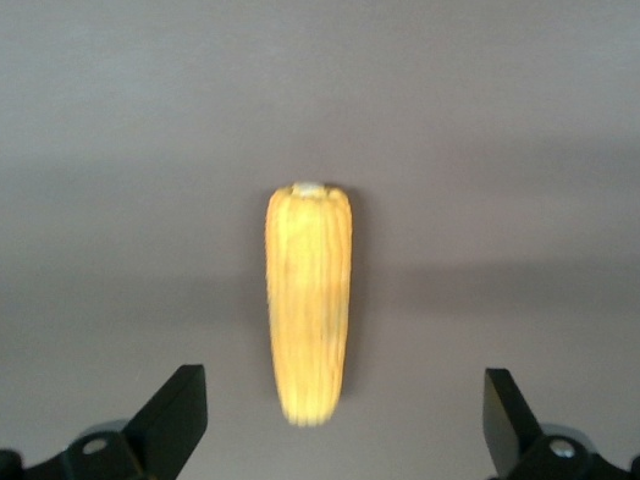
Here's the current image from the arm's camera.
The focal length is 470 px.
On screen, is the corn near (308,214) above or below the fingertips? Above
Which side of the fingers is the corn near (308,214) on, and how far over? Left 2.9 cm
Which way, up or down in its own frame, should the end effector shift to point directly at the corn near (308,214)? Up
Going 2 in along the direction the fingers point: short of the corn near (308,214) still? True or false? True
